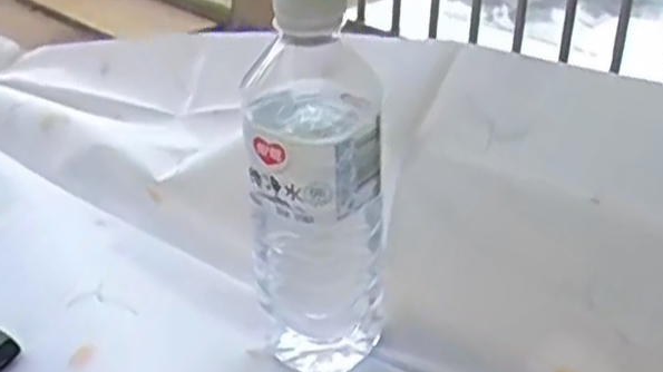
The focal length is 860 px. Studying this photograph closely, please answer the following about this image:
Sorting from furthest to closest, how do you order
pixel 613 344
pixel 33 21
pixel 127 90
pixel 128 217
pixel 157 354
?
pixel 33 21 → pixel 127 90 → pixel 128 217 → pixel 157 354 → pixel 613 344

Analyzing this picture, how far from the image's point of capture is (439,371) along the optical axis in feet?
1.513

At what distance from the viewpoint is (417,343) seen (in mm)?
479

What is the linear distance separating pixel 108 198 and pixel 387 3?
5.404 ft

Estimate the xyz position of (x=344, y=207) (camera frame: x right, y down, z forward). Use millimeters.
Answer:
(6, 10, 413)

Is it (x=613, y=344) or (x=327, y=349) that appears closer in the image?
(x=613, y=344)

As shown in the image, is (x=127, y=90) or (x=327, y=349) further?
(x=127, y=90)

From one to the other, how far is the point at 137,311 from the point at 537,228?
227 mm

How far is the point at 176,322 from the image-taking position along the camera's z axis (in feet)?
1.626

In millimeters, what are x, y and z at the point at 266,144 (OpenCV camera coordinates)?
(-30, -20, 405)

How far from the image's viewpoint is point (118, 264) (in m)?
0.528

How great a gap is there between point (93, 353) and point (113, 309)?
3.6cm

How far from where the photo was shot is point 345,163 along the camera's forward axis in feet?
1.321

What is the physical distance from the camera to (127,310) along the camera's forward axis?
1.619 feet

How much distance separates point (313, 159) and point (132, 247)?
0.641 feet

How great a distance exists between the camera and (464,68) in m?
0.483

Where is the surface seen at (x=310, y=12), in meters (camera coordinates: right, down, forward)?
(-0.010, -0.078, 0.390)

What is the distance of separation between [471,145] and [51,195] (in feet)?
0.985

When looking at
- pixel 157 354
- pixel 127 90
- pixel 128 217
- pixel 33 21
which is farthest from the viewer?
pixel 33 21

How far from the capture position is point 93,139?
0.631 m

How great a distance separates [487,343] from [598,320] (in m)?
0.063

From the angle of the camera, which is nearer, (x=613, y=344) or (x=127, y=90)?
(x=613, y=344)

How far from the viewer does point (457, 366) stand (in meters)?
0.459
